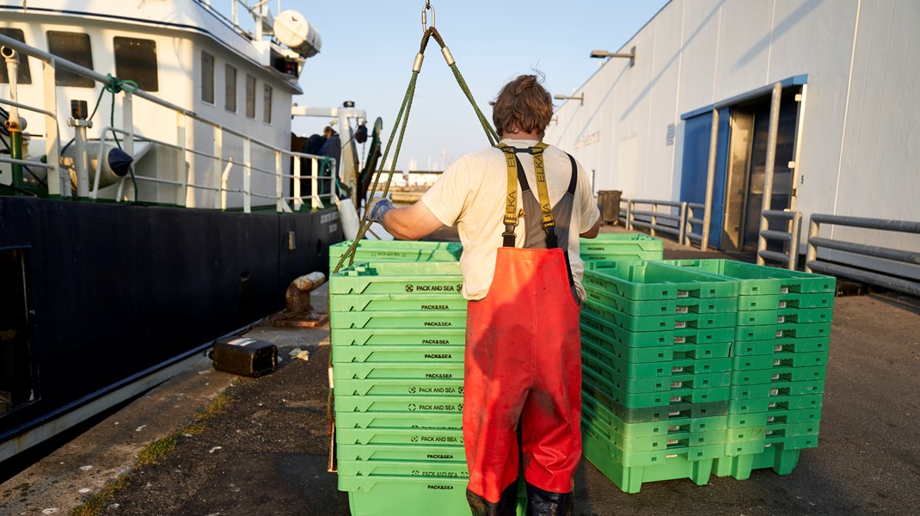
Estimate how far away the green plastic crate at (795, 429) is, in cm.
339.6
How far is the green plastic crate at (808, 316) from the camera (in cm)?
335.7
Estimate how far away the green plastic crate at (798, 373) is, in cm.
338.5
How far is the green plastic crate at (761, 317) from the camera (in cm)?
327.9
